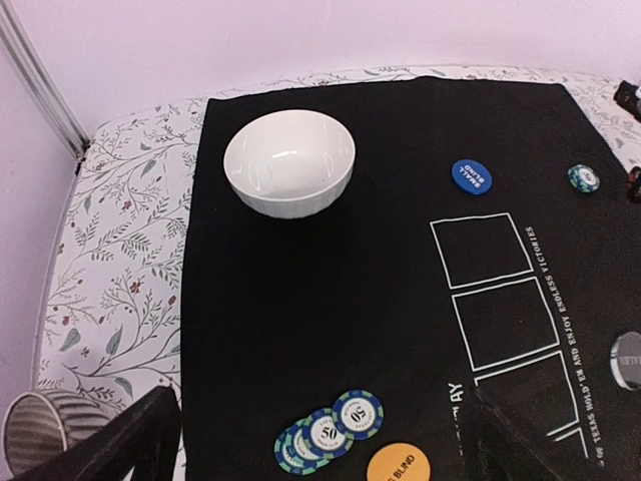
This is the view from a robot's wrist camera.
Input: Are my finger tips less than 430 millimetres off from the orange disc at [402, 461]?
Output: yes
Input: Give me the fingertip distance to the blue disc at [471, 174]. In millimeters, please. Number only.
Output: 333
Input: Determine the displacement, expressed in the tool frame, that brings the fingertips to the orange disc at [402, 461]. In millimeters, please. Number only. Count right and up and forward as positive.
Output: 64, -159, 59
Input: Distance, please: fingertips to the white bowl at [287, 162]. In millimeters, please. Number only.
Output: 283
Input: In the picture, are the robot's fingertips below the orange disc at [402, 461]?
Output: no
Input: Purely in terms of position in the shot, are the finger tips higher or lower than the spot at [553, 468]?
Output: higher
